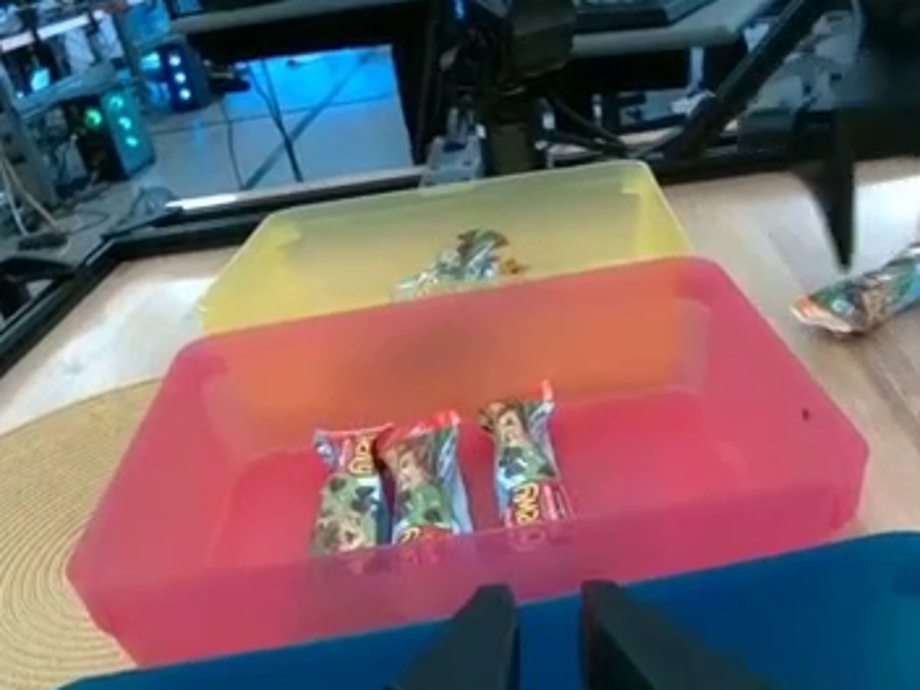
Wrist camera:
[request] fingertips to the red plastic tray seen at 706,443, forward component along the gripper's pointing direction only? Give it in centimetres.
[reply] 27.4cm
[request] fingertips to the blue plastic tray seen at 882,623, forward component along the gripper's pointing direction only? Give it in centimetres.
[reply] 10.3cm
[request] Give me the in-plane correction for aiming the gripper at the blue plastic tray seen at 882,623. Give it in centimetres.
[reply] Right 10.3cm and down 6.4cm
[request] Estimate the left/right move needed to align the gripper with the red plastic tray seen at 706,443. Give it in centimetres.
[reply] Right 10.2cm
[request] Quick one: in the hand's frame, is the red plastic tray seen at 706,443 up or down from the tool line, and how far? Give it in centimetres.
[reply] Down 7.0cm
